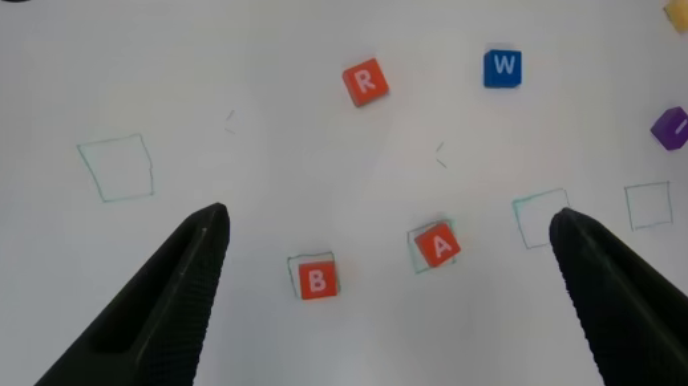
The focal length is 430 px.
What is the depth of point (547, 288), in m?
0.418
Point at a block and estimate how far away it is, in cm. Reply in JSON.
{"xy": [365, 82], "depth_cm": 36.3}
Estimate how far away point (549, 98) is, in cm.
40.8
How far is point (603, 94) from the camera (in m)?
0.418
